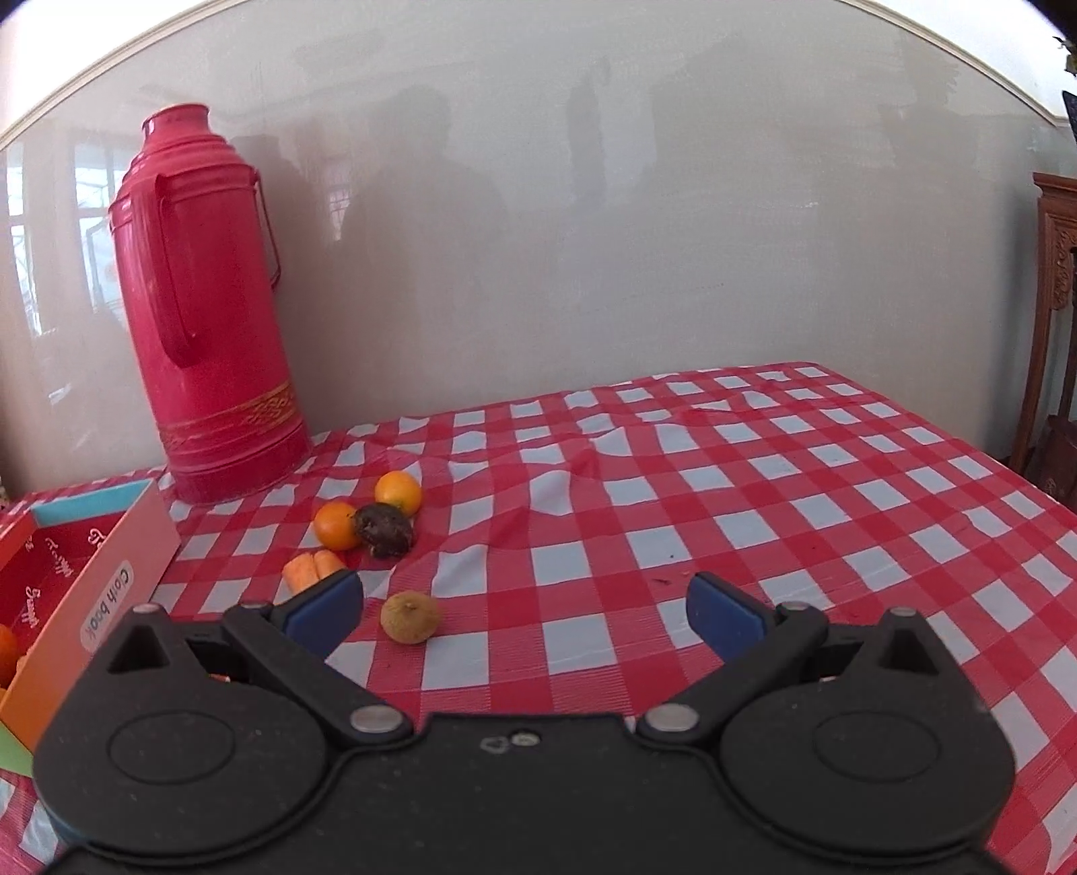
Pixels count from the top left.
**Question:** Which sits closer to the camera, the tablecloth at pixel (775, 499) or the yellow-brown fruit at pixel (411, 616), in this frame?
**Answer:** yellow-brown fruit

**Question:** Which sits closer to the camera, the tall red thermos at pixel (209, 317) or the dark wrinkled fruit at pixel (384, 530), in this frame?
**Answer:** dark wrinkled fruit

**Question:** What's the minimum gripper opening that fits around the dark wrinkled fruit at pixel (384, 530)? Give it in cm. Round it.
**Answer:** 3

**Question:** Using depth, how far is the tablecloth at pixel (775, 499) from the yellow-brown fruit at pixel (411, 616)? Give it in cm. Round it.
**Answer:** 23

